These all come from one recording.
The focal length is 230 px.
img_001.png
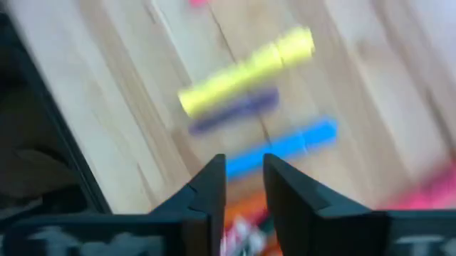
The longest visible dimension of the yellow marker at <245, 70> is 13.1 cm.
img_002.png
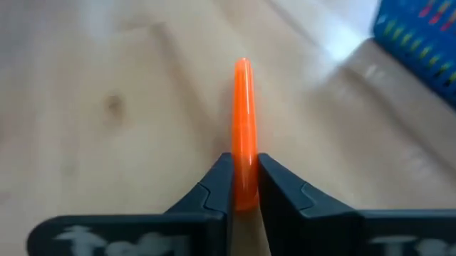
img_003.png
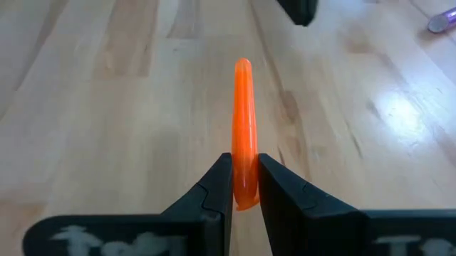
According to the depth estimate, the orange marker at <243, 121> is 12.0 cm from the camera.
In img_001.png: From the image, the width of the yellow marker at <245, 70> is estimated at 2.6 cm.
